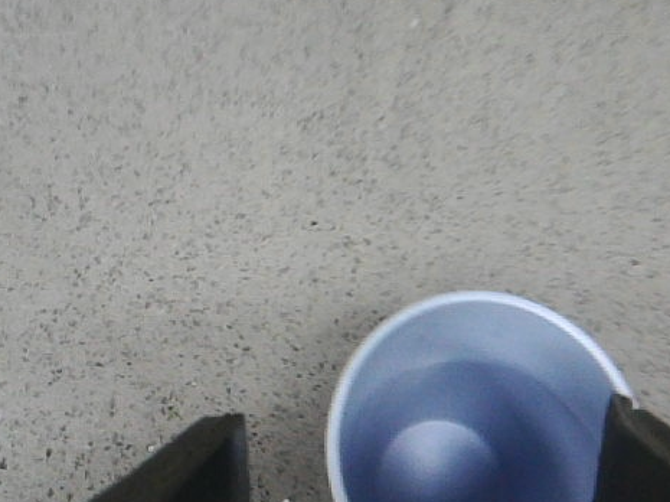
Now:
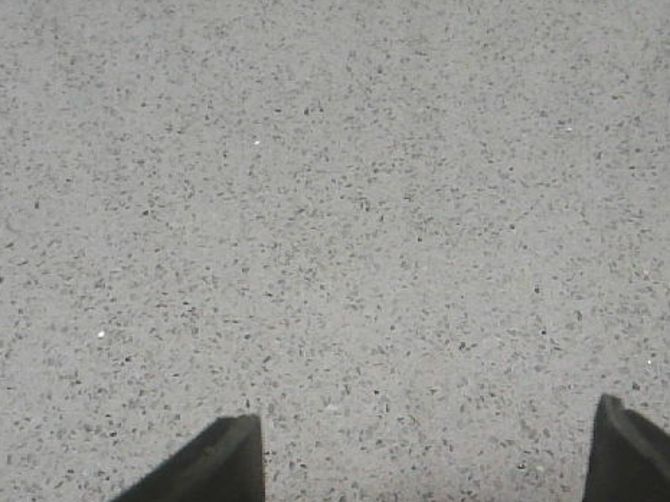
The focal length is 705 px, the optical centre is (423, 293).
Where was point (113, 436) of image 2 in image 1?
out of view
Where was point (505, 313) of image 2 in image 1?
out of view
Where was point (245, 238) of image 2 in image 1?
out of view
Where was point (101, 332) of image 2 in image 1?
out of view
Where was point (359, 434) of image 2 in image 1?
out of view
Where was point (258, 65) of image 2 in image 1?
hidden
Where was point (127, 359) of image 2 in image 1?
out of view
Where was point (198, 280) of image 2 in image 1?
out of view
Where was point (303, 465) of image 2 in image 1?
out of view
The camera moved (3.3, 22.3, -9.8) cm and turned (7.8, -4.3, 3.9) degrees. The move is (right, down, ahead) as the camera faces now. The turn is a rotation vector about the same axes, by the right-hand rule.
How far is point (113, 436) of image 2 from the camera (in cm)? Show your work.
In image 1: out of view, so can't triangulate
Depth: about 26.3 cm
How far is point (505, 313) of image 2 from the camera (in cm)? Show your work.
In image 1: out of view, so can't triangulate
Depth: about 28.9 cm
